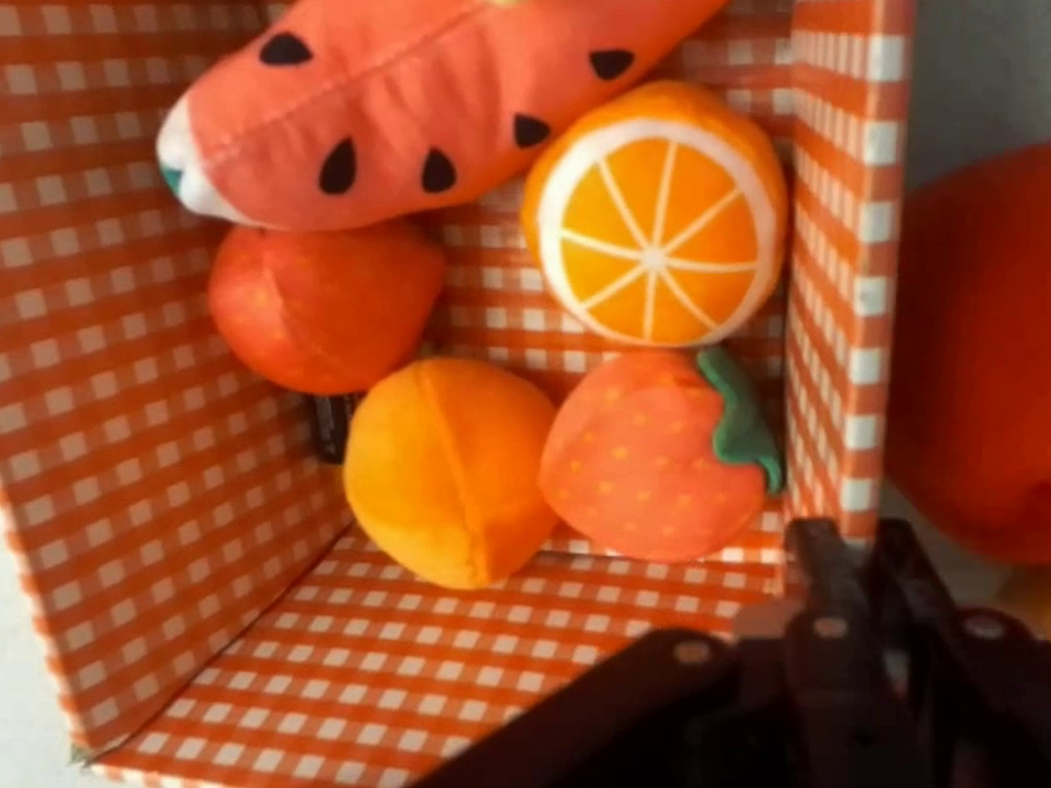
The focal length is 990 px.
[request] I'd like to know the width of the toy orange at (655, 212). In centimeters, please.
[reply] 5.2 cm
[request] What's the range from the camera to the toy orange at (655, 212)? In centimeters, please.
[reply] 19.2 cm
